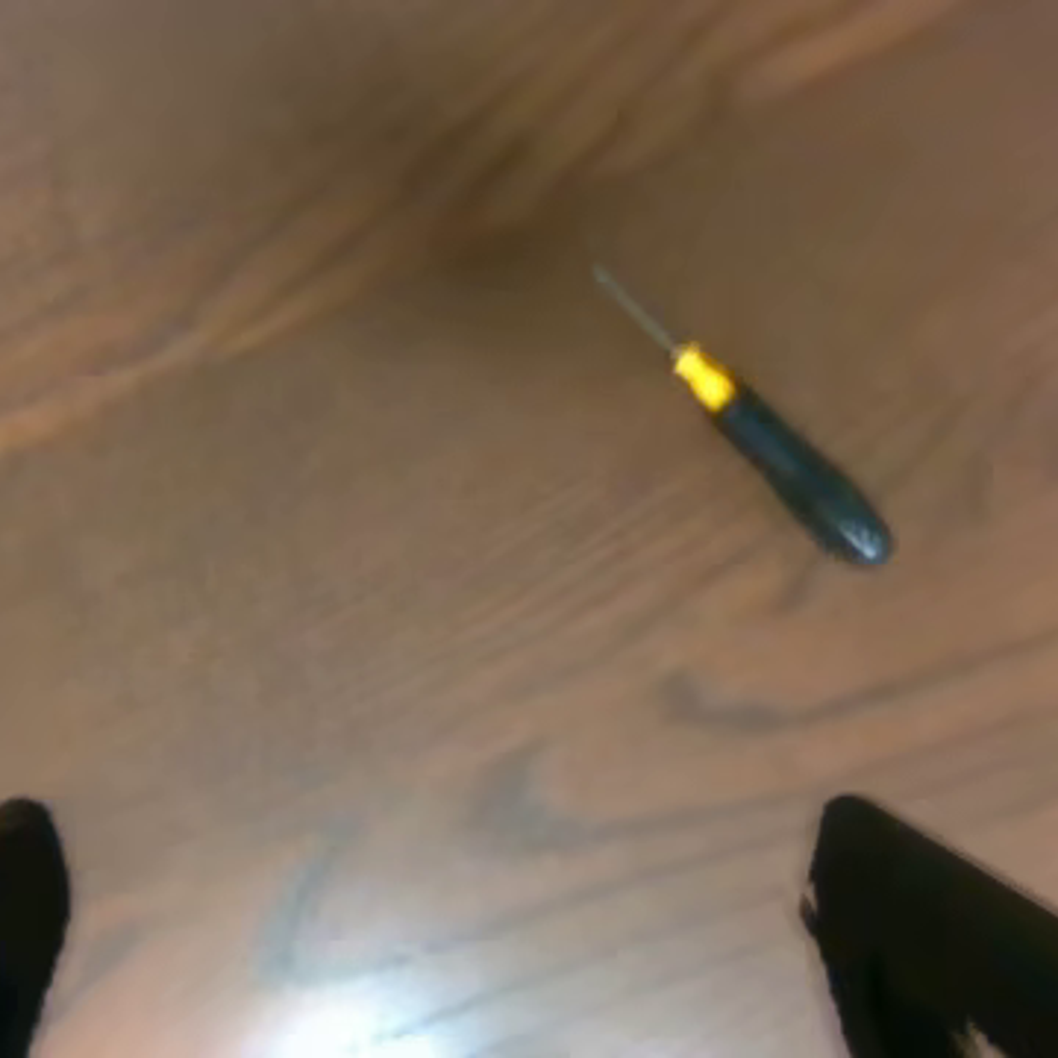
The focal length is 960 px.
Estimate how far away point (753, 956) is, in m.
0.325
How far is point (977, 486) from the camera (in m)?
0.340
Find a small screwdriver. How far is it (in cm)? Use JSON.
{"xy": [780, 465], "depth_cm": 33.5}
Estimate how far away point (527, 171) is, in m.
0.368
